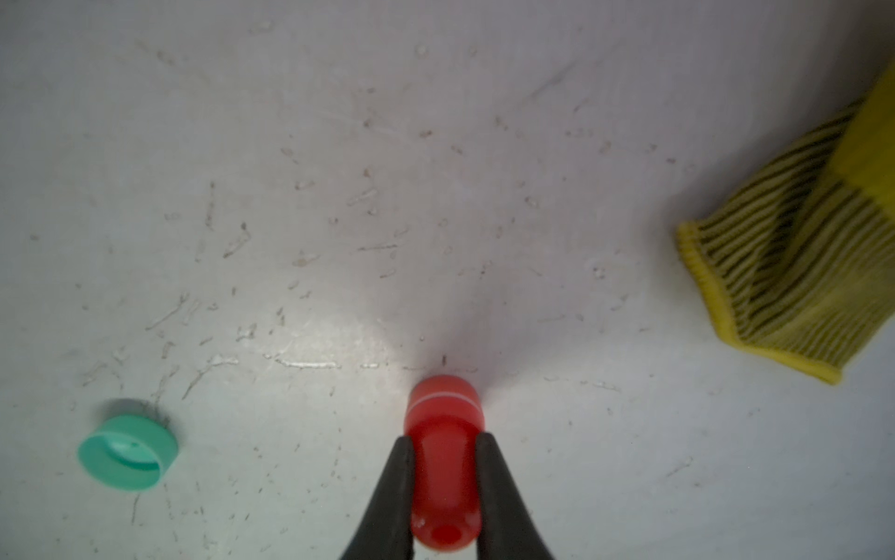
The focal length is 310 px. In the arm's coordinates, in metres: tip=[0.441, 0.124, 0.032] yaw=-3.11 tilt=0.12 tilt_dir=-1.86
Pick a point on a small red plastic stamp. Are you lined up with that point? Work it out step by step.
Small red plastic stamp: pixel (443, 465)
Where the gripper would land: (444, 452)
Gap right in the image: about -0.001 m
Gap up in the image: about 0.007 m, after correcting for the viewing angle (in raw pixels, the point is below the landing spot)
Image right, in the arm's axes = (cos(yaw), sin(yaw)) = (cos(-3.11), sin(-3.11)) = (-1.000, -0.032)
Image up, in the arm's axes = (-sin(yaw), cos(yaw)) = (0.032, -1.000)
Move = gap right * image right + gap up * image up = -0.001 * (-1.000, -0.032) + 0.007 * (0.032, -1.000) = (0.001, -0.007) m
Goal = tip + move = (0.441, 0.124) + (0.001, -0.007) = (0.442, 0.117) m
Distance to move = sqrt(0.001^2 + (-0.007)^2) = 0.007 m
Lined up (within 0.02 m)? 0.007 < 0.02, so yes
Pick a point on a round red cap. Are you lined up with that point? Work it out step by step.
Round red cap: pixel (443, 388)
Where the gripper would land: (444, 452)
Gap right in the image: about 0.000 m
Gap up in the image: about 0.013 m
Image right, in the arm's axes = (cos(yaw), sin(yaw)) = (cos(-3.11), sin(-3.11)) = (-1.000, -0.032)
Image up, in the arm's axes = (-sin(yaw), cos(yaw)) = (0.032, -1.000)
Move = gap right * image right + gap up * image up = 0.000 * (-1.000, -0.032) + 0.013 * (0.032, -1.000) = (0.000, -0.013) m
Goal = tip + move = (0.441, 0.124) + (0.000, -0.013) = (0.441, 0.111) m
Distance to move = sqrt(0.000^2 + (-0.013)^2) = 0.013 m
Lined up (within 0.02 m)? 0.013 < 0.02, so yes
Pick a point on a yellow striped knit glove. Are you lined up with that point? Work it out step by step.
Yellow striped knit glove: pixel (784, 271)
Where the gripper would land: (444, 452)
Gap right in the image: about 0.089 m
Gap up in the image: about 0.052 m
Image right, in the arm's axes = (cos(yaw), sin(yaw)) = (cos(-3.11), sin(-3.11)) = (-1.000, -0.032)
Image up, in the arm's axes = (-sin(yaw), cos(yaw)) = (0.032, -1.000)
Move = gap right * image right + gap up * image up = 0.089 * (-1.000, -0.032) + 0.052 * (0.032, -1.000) = (-0.087, -0.055) m
Goal = tip + move = (0.441, 0.124) + (-0.087, -0.055) = (0.354, 0.069) m
Distance to move = sqrt((-0.087)^2 + (-0.055)^2) = 0.103 m
Lined up (within 0.02 m)? 0.103 >= 0.02, so no
